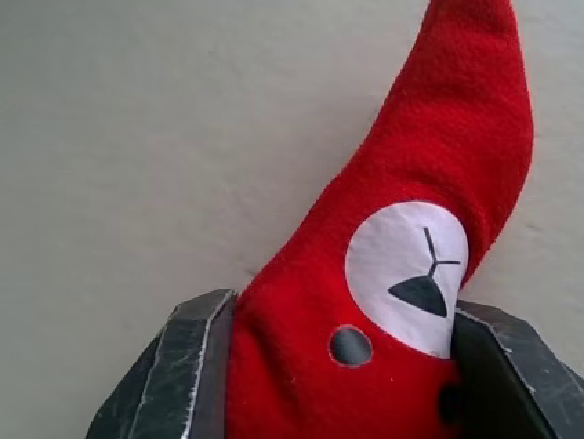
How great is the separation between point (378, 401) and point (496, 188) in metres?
0.043

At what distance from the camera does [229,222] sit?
12.0cm

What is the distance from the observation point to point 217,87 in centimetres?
13.0

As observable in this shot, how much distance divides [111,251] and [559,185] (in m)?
0.097

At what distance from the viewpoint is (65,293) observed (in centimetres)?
11.8

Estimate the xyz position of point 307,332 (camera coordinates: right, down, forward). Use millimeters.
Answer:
(2, 16, 78)

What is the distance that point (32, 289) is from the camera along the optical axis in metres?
0.118

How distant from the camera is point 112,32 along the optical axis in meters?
0.136

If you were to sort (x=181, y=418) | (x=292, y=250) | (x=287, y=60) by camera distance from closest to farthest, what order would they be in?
(x=181, y=418)
(x=292, y=250)
(x=287, y=60)

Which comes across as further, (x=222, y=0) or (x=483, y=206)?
(x=222, y=0)

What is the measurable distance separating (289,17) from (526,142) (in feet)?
0.215

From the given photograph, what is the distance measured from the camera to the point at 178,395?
0.207ft

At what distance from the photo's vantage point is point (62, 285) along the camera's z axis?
0.388ft

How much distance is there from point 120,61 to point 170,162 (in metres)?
0.030

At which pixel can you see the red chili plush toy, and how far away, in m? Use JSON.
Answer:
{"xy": [388, 318], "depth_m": 0.079}

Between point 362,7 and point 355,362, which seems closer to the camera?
point 355,362

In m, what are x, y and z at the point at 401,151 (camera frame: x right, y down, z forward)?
(0.018, -0.011, 0.092)

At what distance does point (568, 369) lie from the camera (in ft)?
0.226
